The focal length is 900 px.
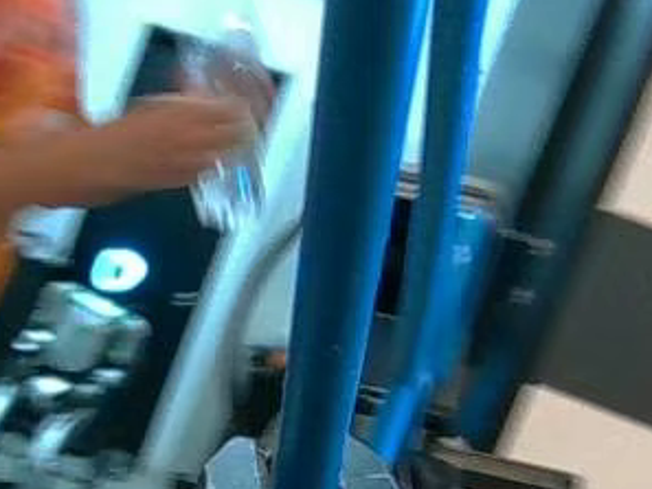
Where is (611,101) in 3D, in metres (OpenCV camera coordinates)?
(0.308, -0.153, 1.042)

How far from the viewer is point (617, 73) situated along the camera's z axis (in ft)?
3.463

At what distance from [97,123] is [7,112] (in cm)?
10.5

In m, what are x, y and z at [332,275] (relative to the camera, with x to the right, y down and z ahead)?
(0.000, 0.002, 0.069)

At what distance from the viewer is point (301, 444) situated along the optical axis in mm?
78

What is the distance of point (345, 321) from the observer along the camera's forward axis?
0.071 metres

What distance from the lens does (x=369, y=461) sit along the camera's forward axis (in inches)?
3.51

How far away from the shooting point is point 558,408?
3.257 ft

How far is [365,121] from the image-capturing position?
66 mm

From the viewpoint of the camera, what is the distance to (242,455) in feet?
0.289

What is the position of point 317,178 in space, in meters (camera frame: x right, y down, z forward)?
(-0.001, -0.005, 0.068)

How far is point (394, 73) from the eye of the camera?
66 millimetres

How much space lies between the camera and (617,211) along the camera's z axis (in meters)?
1.014
